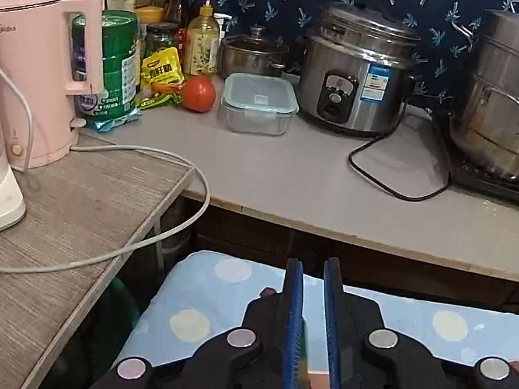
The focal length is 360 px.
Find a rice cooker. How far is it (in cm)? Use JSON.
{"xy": [356, 84], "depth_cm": 69.4}
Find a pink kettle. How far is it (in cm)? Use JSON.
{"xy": [31, 28], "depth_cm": 32.7}
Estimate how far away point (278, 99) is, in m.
0.701
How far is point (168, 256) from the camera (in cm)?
61.5
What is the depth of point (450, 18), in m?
0.852
